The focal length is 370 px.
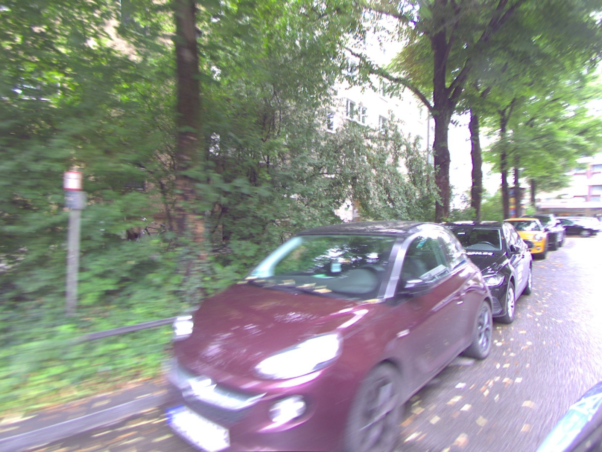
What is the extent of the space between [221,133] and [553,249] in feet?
52.3

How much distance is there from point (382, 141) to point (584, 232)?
93.4 ft

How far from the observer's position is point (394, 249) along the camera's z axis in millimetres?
3017

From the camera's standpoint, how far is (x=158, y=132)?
5.53m

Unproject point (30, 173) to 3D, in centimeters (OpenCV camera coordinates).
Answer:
(-331, -62, 440)

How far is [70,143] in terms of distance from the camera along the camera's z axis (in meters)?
5.13

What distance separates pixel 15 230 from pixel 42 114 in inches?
87.3

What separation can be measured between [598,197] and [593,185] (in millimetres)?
1545

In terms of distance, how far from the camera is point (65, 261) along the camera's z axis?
4829 mm

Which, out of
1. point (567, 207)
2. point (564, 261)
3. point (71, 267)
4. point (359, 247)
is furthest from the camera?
point (567, 207)

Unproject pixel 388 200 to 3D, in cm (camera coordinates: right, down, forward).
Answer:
(211, -61, 915)

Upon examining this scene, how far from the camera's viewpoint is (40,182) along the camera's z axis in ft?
14.5

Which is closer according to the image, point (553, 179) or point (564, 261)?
point (564, 261)

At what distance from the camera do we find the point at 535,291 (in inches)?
302

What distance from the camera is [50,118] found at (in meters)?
5.49

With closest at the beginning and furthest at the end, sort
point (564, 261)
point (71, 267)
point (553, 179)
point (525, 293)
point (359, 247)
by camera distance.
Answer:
point (359, 247) → point (71, 267) → point (525, 293) → point (564, 261) → point (553, 179)

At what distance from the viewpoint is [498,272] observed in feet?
17.6

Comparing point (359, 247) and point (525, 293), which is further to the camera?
point (525, 293)

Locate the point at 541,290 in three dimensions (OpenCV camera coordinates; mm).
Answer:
(4865, 1259, 7848)

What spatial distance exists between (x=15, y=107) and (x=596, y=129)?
122 ft

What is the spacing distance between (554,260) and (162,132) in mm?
12676

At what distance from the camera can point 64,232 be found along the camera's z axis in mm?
4894
